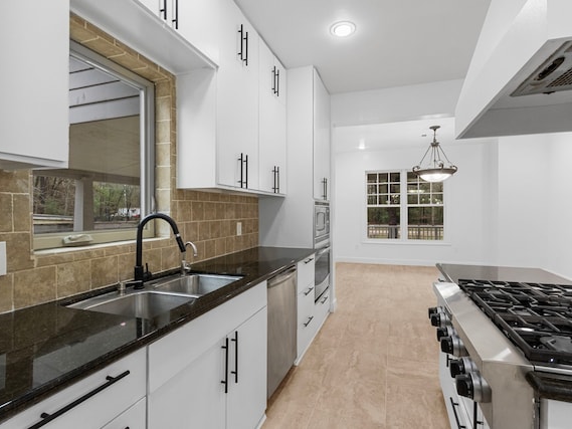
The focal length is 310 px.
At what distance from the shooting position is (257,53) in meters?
2.41

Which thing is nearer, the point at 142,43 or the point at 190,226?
the point at 142,43

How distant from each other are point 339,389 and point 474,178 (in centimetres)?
595

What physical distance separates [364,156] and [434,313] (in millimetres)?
6163

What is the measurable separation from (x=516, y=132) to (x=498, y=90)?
2.41 ft

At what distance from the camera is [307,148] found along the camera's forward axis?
3005 millimetres

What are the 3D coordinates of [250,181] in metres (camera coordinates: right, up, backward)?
(-0.26, 0.25, -2.27)

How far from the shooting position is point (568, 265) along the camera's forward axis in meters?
4.29

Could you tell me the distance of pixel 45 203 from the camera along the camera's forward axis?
1.42 meters

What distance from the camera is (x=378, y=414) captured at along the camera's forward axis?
6.14 feet

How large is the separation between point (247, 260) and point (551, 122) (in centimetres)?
196

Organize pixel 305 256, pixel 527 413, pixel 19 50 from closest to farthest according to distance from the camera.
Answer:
1. pixel 527 413
2. pixel 19 50
3. pixel 305 256

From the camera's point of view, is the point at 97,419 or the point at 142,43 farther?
the point at 142,43

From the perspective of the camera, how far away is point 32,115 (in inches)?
35.7

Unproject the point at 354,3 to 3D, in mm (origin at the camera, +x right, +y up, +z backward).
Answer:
(470, 1441, -2072)

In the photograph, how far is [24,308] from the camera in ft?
3.84

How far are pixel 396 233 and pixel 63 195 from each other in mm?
6735

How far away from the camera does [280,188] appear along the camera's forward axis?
112 inches

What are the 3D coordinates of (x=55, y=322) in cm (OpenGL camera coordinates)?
(-75, -35, -103)

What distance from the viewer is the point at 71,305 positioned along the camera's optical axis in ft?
4.14

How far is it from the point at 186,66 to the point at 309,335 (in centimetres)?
232

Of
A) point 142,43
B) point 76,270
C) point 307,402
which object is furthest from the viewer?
point 307,402

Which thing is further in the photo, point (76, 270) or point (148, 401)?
point (76, 270)
